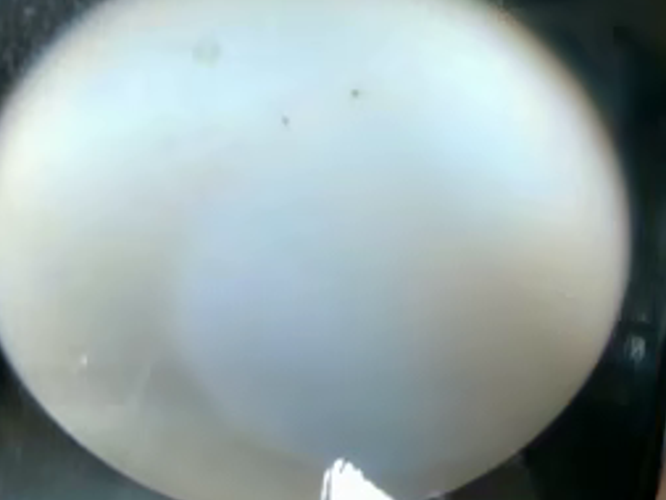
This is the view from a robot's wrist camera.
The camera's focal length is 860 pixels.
Input: What's the range from the camera to point (x=477, y=30)?
Output: 67 mm
Input: how far is point (x=398, y=251) from point (x=477, y=30) in real life
Output: 20 mm
Input: What's the distance to point (x=451, y=382) from the camera position?
Output: 82 mm
Input: how far away is point (x=43, y=185) from the camera in this shot
Output: 73 mm
Input: I'd like the distance from the camera to point (x=398, y=251).
Output: 76 mm
Input: If I'm looking through this camera, how far away is point (x=504, y=1)?
Output: 66 mm
Input: camera to point (x=543, y=167) distance pls
Output: 73 mm
Input: What is the depth value of point (x=501, y=27)?
Output: 67 mm
